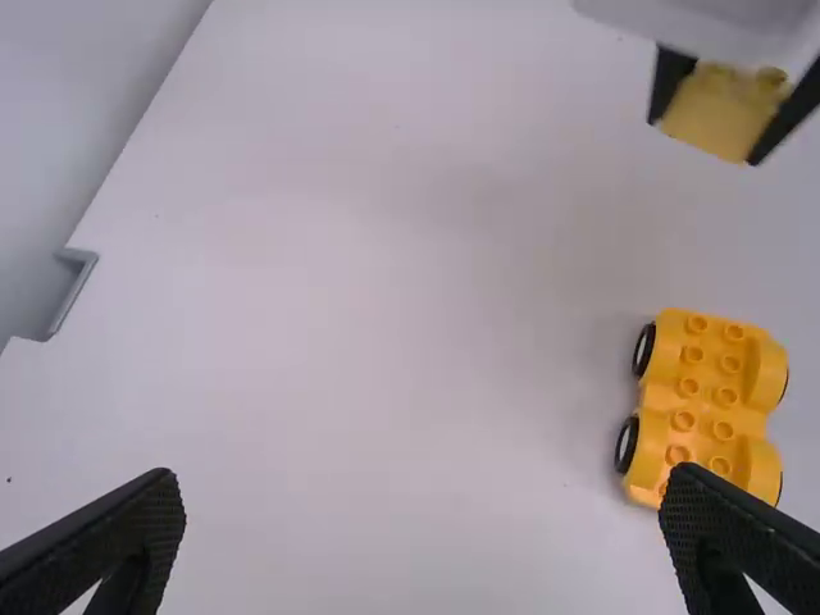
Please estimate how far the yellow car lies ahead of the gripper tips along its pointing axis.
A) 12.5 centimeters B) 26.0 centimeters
A
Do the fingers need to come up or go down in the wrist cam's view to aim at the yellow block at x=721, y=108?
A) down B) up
B
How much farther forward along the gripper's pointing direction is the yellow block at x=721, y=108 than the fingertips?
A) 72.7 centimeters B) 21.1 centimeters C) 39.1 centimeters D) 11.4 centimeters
D
